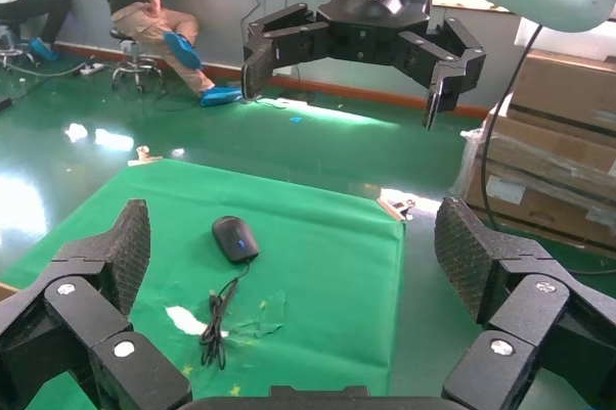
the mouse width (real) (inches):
2.3
